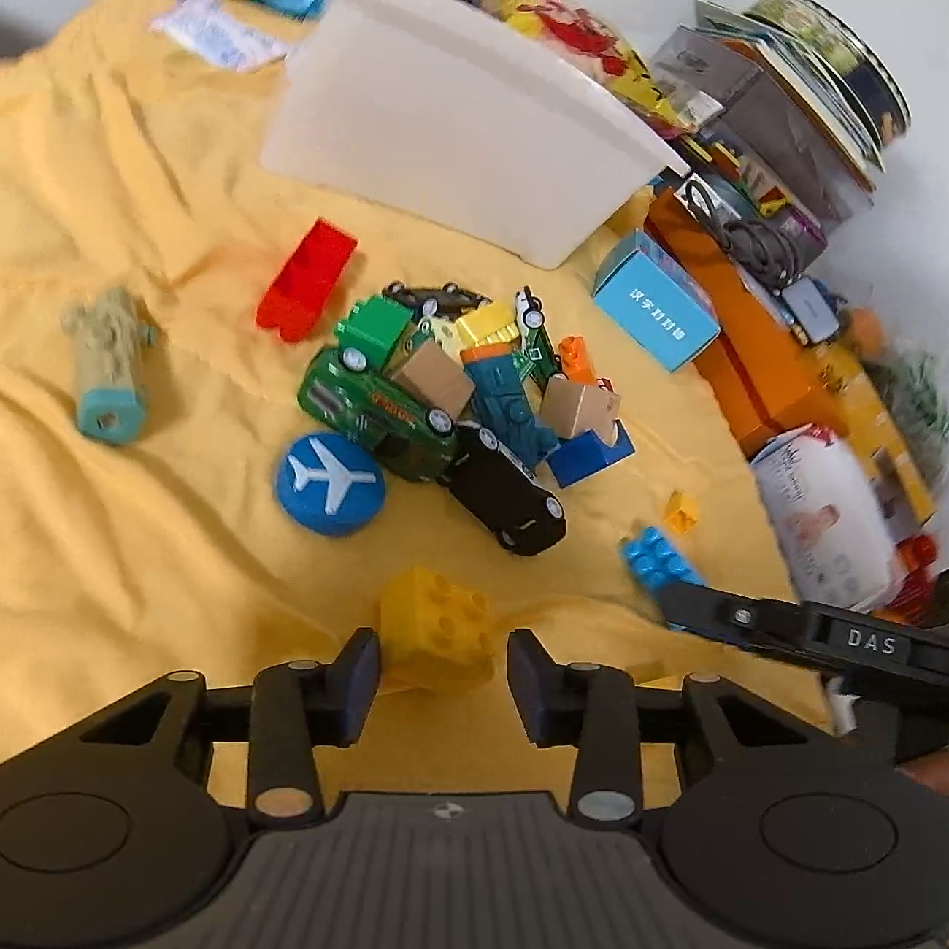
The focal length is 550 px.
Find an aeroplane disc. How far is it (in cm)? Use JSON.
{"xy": [330, 482], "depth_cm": 17.8}
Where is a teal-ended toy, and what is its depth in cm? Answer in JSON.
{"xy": [109, 365], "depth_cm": 13.6}
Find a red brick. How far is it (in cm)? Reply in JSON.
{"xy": [305, 280], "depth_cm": 20.0}
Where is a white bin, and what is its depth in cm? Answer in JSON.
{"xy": [466, 138], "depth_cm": 25.9}
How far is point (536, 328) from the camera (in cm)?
25.9
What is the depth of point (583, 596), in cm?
22.7
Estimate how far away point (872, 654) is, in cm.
14.0
